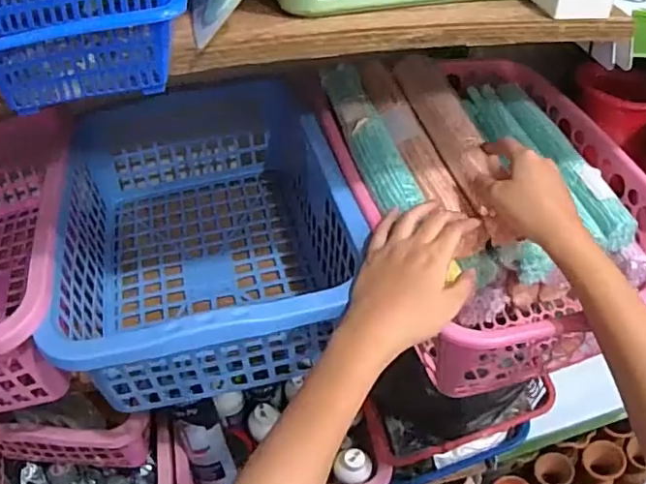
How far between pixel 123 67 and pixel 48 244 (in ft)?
0.919

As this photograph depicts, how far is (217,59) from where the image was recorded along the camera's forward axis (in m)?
0.370

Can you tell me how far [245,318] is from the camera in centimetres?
46.7

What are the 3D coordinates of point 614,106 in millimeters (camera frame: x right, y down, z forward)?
(373, -176, 691)

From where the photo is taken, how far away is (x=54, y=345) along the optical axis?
46.7 centimetres

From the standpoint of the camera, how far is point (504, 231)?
50.3 centimetres

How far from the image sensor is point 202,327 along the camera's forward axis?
0.458 m

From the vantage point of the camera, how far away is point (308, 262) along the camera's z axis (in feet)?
2.281

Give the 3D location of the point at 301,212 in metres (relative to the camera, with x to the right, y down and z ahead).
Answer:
(-0.027, -0.037, 0.743)

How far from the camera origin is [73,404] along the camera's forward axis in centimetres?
71.6

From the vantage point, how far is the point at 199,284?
68.4 centimetres

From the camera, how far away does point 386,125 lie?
2.058 feet

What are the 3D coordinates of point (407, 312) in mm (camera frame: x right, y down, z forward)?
(63, 53, 443)
